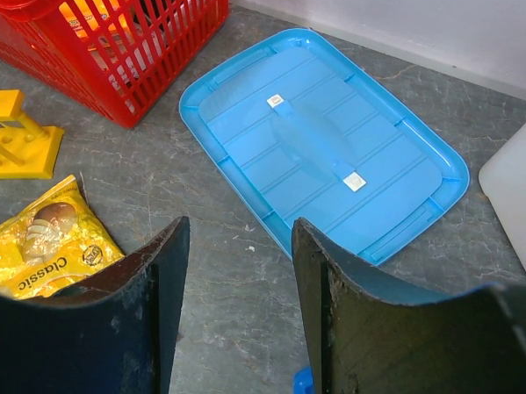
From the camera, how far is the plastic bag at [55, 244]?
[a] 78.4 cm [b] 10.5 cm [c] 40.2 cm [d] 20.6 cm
[c] 40.2 cm
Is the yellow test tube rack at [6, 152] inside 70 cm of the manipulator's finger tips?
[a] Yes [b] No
[a] Yes
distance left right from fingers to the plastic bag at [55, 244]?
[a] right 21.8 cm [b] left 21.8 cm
[b] left 21.8 cm
